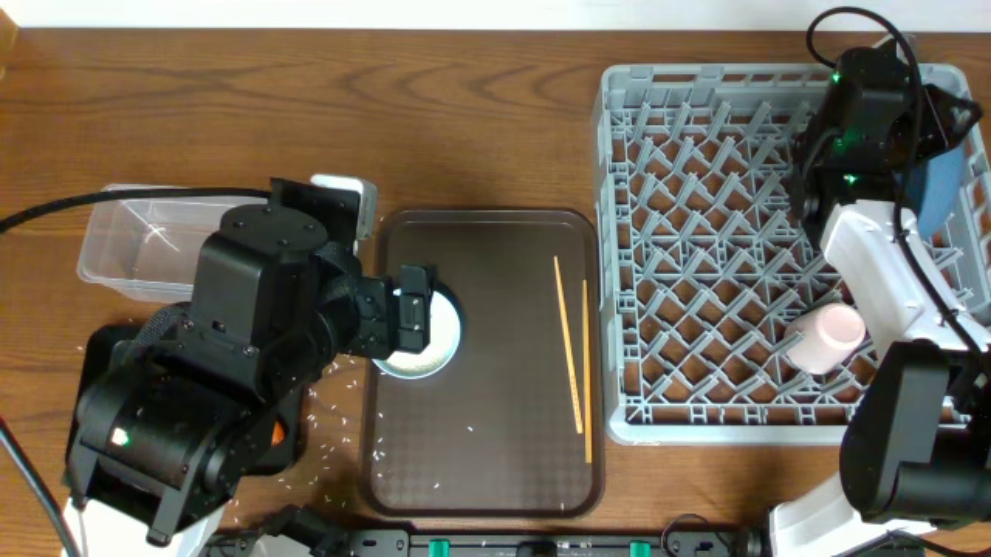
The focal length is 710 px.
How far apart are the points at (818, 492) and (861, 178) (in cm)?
27.6
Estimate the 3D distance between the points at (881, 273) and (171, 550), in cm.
50.4
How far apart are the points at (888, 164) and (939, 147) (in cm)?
4.4
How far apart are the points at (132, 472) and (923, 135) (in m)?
0.717
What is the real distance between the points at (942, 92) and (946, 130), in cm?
5.6
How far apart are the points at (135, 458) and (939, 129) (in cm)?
71.0
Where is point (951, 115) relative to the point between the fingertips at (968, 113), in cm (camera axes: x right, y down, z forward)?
-1.1, -0.1, 1.1
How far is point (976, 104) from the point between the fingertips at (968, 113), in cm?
1.8
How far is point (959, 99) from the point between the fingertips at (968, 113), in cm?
3.9
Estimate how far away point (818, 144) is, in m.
0.662
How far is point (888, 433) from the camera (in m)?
0.452
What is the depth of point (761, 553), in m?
0.697
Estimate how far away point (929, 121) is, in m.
0.669
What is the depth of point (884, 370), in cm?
46.3
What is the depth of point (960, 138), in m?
0.686
